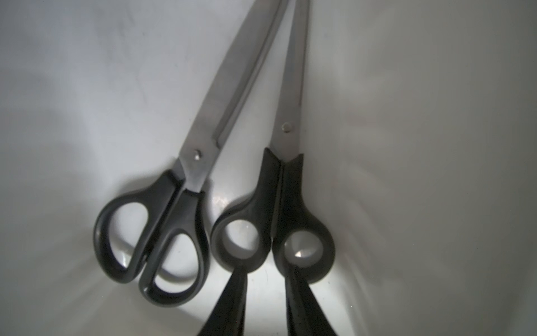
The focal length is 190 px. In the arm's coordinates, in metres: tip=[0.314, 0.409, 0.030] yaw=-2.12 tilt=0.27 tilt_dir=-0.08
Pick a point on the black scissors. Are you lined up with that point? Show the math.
Black scissors: at (172, 197)
Spot straight below the gripper: (269, 261)
Offset right in the image: about -0.051 m
Offset up in the image: about 0.033 m
Image right, in the arm's axes = (cos(yaw), sin(yaw)) = (cos(-2.12), sin(-2.12)) = (-0.522, -0.853)
Image up, in the arm's axes = (-sin(yaw), cos(yaw)) = (0.853, -0.522)
Move = offset right * image right + offset up * image up = -0.051 * (-0.522, -0.853) + 0.033 * (0.853, -0.522) = (0.055, 0.026) m
New position = tip + move = (0.314, 0.409) + (0.055, 0.026) = (0.369, 0.435) m
Distance to move = sqrt(0.055^2 + 0.026^2) = 0.061 m
Lined up (within 0.02 m)? 0.061 >= 0.02, so no
